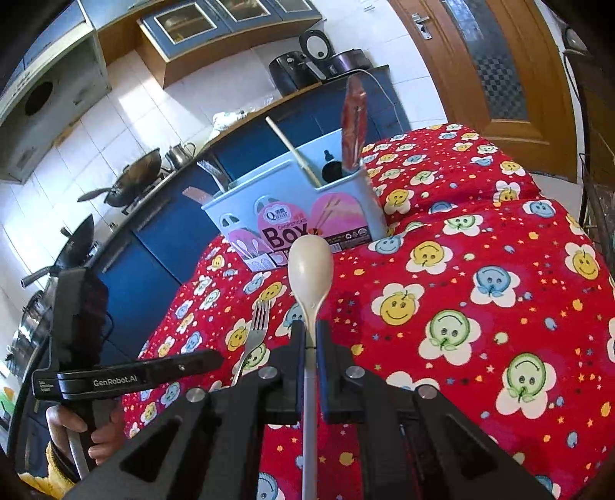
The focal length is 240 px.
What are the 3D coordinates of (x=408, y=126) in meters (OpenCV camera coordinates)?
(0.671, -0.948, 1.279)

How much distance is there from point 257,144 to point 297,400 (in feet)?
2.955

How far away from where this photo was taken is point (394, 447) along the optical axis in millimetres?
42

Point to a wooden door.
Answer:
[496, 65]

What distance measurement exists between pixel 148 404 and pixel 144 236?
61.0 cm

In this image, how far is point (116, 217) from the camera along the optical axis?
2.991 ft

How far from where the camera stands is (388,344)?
0.143 m

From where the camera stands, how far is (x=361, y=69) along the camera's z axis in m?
1.012

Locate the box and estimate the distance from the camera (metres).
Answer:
(291,215), 0.233 metres

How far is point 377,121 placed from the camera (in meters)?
1.112

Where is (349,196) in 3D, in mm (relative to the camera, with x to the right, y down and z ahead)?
(38, -65, 208)

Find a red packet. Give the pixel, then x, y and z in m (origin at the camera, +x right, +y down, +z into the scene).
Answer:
[354,123], at (0.035, -0.108, 0.152)

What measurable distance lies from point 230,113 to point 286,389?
104.1cm

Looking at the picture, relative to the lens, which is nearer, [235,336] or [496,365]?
[496,365]

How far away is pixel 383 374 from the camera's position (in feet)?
0.421

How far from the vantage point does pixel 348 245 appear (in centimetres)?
24.4

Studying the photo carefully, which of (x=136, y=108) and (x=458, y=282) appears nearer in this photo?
(x=458, y=282)

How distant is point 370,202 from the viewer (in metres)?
0.216

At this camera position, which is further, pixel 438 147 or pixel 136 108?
pixel 136 108

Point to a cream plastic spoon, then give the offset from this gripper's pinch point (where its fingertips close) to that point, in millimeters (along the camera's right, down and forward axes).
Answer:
(310,269), offset (0, -35, 7)

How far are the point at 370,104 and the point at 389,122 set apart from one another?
191 mm
